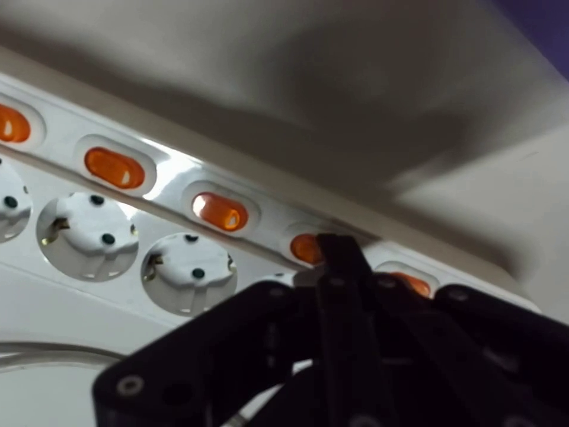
Prompt: Need depth of the off-white power strip at (162, 208) from the camera.
A) 240 mm
B) 157 mm
Response: B) 157 mm

Prompt: I'd like the distance from the camera to the small orange switch at (304, 248).
A) 88 mm
B) 164 mm
Response: B) 164 mm

Prompt: does pixel (400, 152) sit further than 80 mm away from the lens
A) No
B) Yes
Response: B) Yes

Prompt: what depth is pixel (476, 134) at
A) 1302 mm
B) 196 mm
C) 369 mm
D) 693 mm
Response: B) 196 mm

